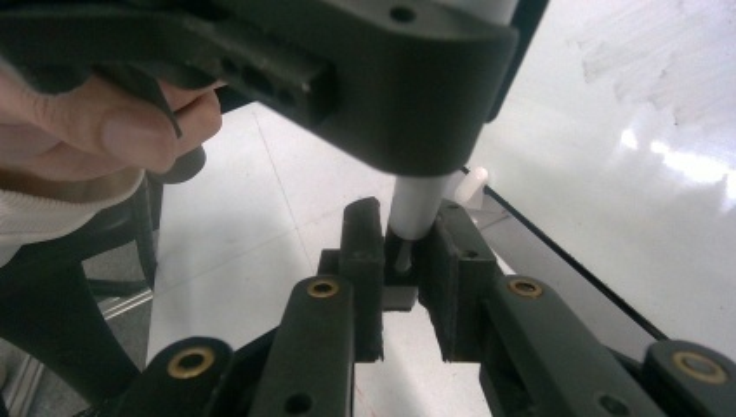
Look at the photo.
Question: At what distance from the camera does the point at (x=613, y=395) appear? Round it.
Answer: 5 cm

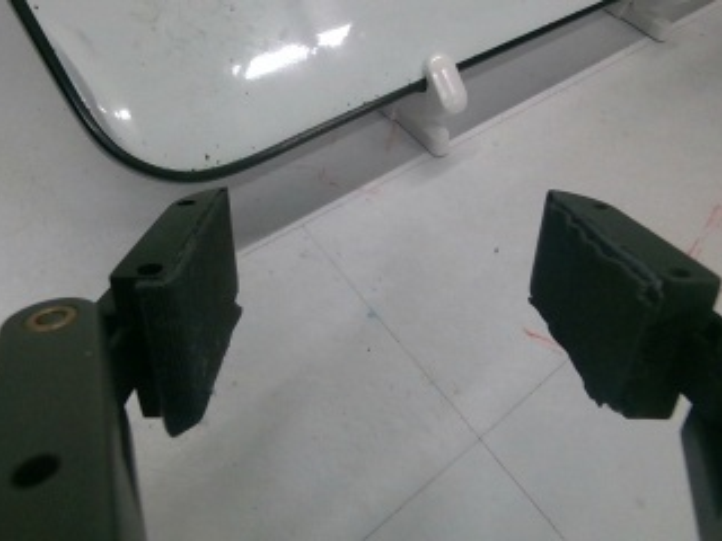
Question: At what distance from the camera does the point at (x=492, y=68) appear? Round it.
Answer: 24 cm

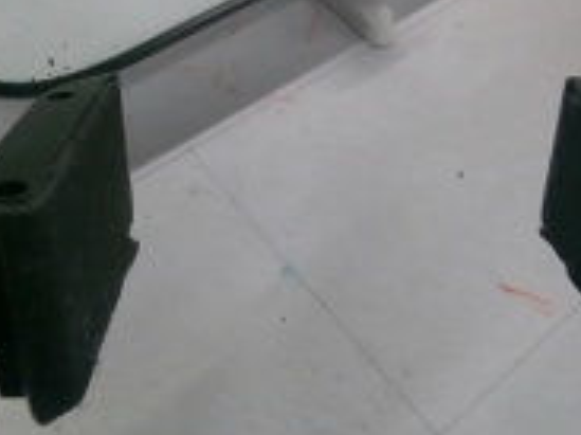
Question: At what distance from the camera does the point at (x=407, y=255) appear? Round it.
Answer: 17 cm

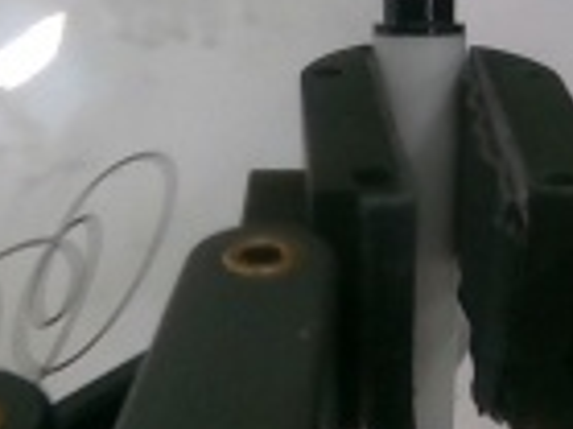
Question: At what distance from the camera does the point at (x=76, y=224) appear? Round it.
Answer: 21 cm

